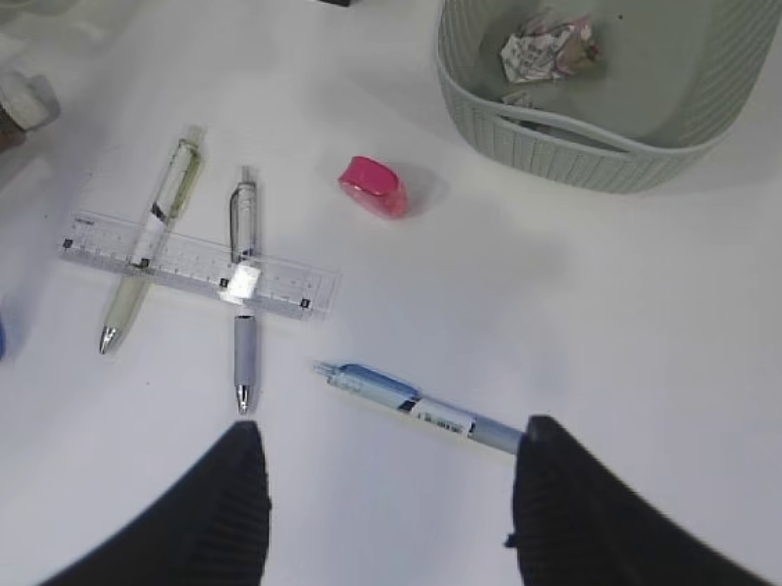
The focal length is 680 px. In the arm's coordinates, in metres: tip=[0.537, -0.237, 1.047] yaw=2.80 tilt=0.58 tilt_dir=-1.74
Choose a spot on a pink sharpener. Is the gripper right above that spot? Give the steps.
Pink sharpener: at (369, 182)
Where the gripper would land: (430, 405)
Gap right in the picture ≈ -0.031 m
Gap up in the picture ≈ 0.123 m
Picture right, in the arm's axes = (cos(yaw), sin(yaw)) = (cos(2.80), sin(2.80)) = (-0.942, 0.335)
Picture up, in the arm's axes = (-sin(yaw), cos(yaw)) = (-0.335, -0.942)
Move = gap right × picture right + gap up × picture up = -0.031 × (-0.942, 0.335) + 0.123 × (-0.335, -0.942) = (-0.012, -0.126) m
Goal = tip + move = (0.537, -0.237) + (-0.012, -0.126) = (0.525, -0.363) m
Length of the move = √((-0.012)² + (-0.126)²) = 0.127 m
Lined up (within 0.02 m)? 0.127 ≥ 0.02, so no
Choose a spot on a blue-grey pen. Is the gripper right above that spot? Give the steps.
Blue-grey pen: at (351, 377)
Where the gripper would land: (430, 405)
Gap right in the picture ≈ -0.044 m
Gap up in the picture ≈ 0.016 m
Picture right, in the arm's axes = (cos(yaw), sin(yaw)) = (cos(2.80), sin(2.80)) = (-0.942, 0.335)
Picture up, in the arm's axes = (-sin(yaw), cos(yaw)) = (-0.335, -0.942)
Move = gap right × picture right + gap up × picture up = -0.044 × (-0.942, 0.335) + 0.016 × (-0.335, -0.942) = (0.036, -0.030) m
Goal = tip + move = (0.537, -0.237) + (0.036, -0.030) = (0.573, -0.267) m
Length of the move = √(0.036² + (-0.030)²) = 0.047 m
Lined up (within 0.02 m)? 0.047 ≥ 0.02, so no
